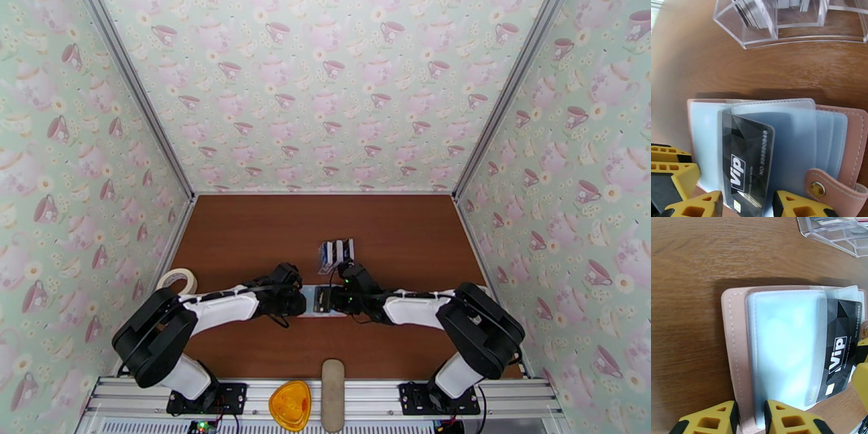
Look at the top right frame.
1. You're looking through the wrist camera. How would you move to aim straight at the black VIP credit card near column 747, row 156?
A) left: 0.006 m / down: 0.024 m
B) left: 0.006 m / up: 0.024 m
B
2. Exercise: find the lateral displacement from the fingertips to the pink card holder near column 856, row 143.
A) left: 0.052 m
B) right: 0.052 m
B
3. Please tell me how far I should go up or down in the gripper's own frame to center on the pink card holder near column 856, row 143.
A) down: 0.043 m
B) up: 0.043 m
B
